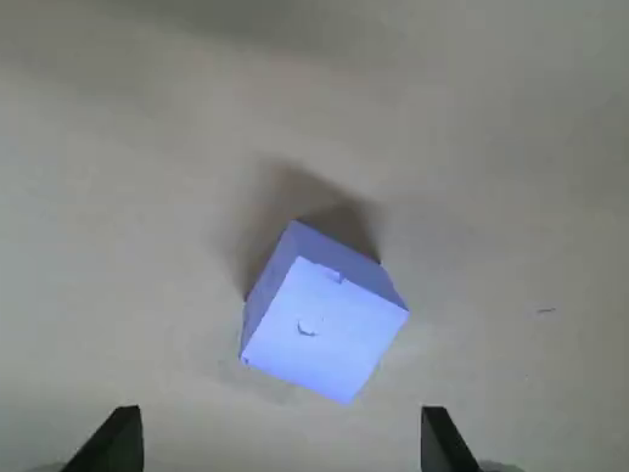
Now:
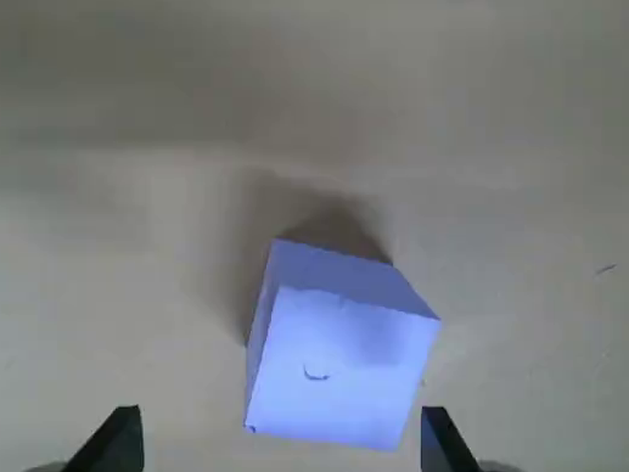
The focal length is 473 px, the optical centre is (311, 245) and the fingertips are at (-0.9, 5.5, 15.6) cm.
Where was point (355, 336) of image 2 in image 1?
[344, 308]
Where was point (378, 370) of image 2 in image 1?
[354, 338]
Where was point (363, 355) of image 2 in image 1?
[346, 323]
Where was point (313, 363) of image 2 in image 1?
[307, 320]
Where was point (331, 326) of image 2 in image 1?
[327, 296]
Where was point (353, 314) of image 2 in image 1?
[346, 291]
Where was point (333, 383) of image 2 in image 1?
[320, 340]
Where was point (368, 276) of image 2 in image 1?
[360, 267]
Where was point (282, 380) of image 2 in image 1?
[280, 329]
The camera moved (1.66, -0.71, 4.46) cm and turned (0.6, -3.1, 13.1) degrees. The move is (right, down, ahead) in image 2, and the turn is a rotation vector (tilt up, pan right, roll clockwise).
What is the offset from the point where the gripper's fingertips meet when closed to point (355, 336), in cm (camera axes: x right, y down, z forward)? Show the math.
In image 1: (344, 308)
Lens distortion: small
With the camera's turn undone = (344, 308) rotated by (-0.6, 3.1, -13.1) degrees = (384, 301)
Disparity in y = 301 - 336 = -35 px
Pixels from centre = 301 - 245 = 56 px
Depth = (focal length × move down - pixels from centre × move ahead) / disparity = (473 × (-0.71) - 56 × 4.46) / (-35) = (-335.83 - 249.76) / (-35) = -585.59 / (-35) = 16.7 cm
Right of the camera = (x - centre x) × depth / focal length = (355 - 311) × 16.7 / 473 = 1.6 cm
Down from the camera = (y - centre y) × depth / focal length = (336 - 245) × 16.7 / 473 = 3.2 cm
From the fingertips = (right, down, depth) - fingertips = (1.6, 3.2, 16.7) - (-0.9, 5.5, 15.6) = (2.5, -2.3, 1.1) cm
Between the fingers? no
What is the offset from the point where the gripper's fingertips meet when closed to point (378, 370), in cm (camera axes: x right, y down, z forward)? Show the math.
In image 1: (354, 338)
Lens distortion: small
With the camera's turn undone = (354, 338) rotated by (-0.6, 3.1, -13.1) degrees = (401, 329)
Disparity in y = 329 - 370 = -41 px
Pixels from centre = 329 - 245 = 84 px
Depth = (focal length × move down - pixels from centre × move ahead) / disparity = (473 × (-0.71) - 84 × 4.46) / (-41) = (-335.83 - 374.64) / (-41) = -710.47 / (-41) = 17.3 cm
Right of the camera = (x - centre x) × depth / focal length = (378 - 311) × 17.3 / 473 = 2.5 cm
Down from the camera = (y - centre y) × depth / focal length = (370 - 245) × 17.3 / 473 = 4.6 cm
From the fingertips = (right, down, depth) - fingertips = (2.5, 4.6, 17.3) - (-0.9, 5.5, 15.6) = (3.4, -0.9, 1.7) cm
Between the fingers? no
